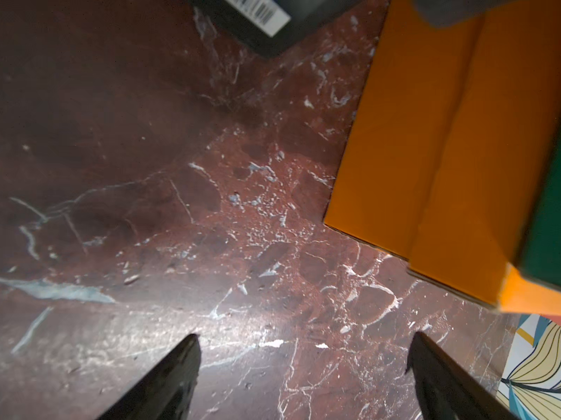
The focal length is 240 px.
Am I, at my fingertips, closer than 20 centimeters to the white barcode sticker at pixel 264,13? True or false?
true
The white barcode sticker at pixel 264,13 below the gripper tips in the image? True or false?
false
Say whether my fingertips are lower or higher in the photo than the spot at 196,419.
higher
